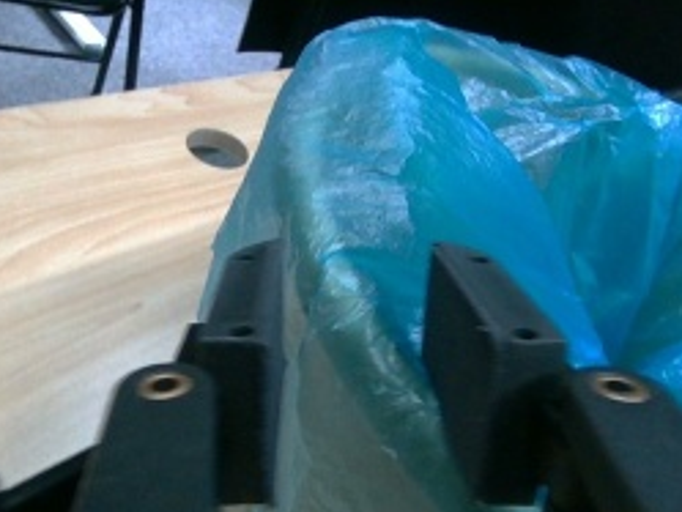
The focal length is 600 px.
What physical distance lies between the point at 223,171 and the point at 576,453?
40.7 centimetres

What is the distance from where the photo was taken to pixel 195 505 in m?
0.05

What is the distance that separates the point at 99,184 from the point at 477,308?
35.7cm

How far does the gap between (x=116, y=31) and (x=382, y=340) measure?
131.3cm

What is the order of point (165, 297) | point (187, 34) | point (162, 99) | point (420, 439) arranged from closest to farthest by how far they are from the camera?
point (420, 439)
point (165, 297)
point (162, 99)
point (187, 34)

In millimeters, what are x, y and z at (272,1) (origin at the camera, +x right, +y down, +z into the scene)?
(-166, -609, 1429)

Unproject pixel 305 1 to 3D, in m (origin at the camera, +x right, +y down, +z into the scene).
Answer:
(-0.088, -0.609, 1.435)

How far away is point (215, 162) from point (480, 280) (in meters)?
0.39

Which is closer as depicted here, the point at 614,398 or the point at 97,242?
the point at 614,398

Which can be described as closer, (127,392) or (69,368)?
(127,392)

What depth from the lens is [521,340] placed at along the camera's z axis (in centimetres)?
7.8

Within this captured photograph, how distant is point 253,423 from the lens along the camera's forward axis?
3.07 inches

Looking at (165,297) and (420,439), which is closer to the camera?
(420,439)

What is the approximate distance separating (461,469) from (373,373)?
26 millimetres

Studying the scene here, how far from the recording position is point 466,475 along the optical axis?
86mm

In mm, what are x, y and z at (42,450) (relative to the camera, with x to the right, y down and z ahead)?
(-134, 87, 255)

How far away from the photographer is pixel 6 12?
1.55 meters

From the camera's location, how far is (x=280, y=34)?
4.903ft

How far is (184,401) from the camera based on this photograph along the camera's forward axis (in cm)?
6.8

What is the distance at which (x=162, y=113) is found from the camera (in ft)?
1.55

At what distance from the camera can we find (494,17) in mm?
1374

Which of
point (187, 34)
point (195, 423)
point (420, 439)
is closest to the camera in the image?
point (195, 423)
